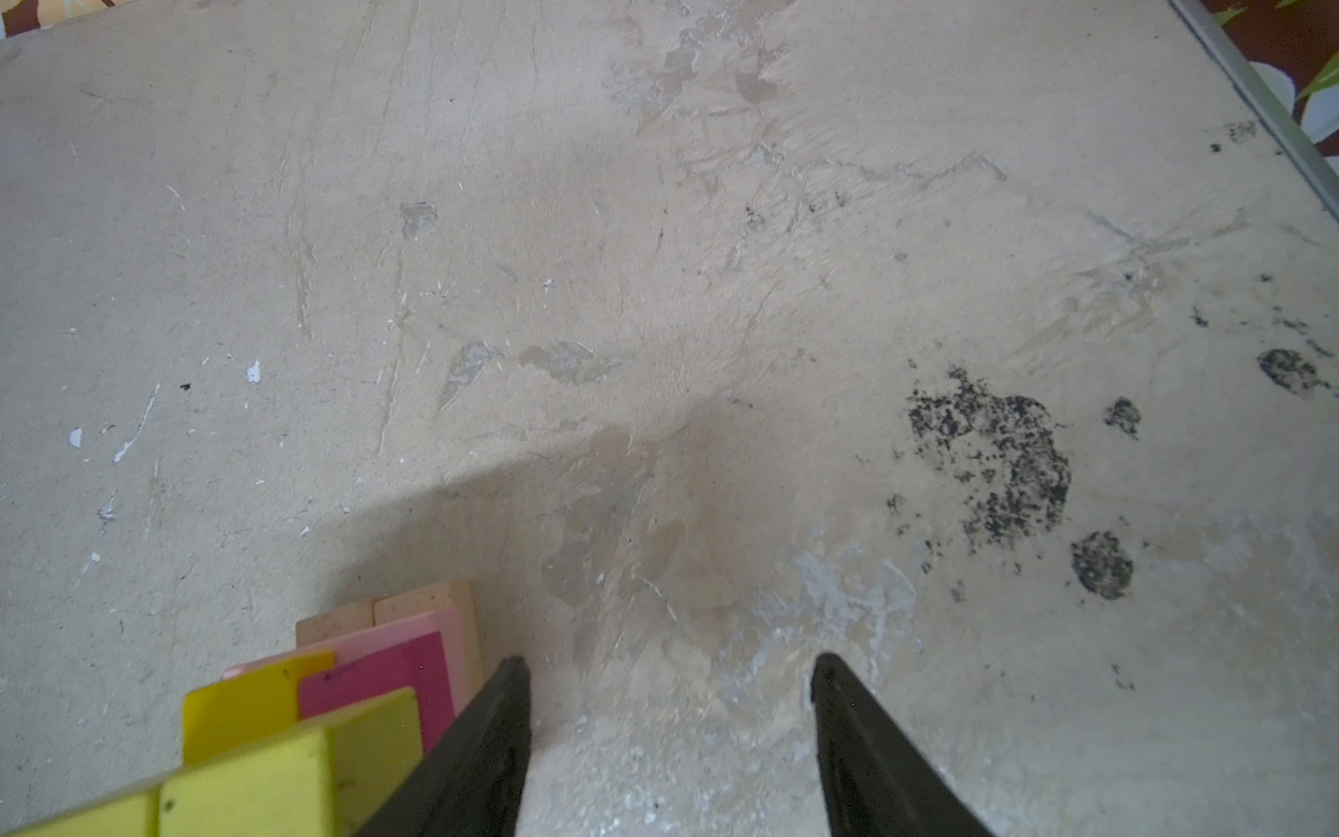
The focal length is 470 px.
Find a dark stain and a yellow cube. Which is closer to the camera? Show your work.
Dark stain: pixel (1104, 568), depth ≈ 14.9 cm
Yellow cube: pixel (304, 782), depth ≈ 8.0 cm
Compare the depths: 8.0 < 14.9
Closer to the camera: yellow cube
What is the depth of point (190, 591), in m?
0.17
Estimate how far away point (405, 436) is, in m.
0.17
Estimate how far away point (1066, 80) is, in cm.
19.8
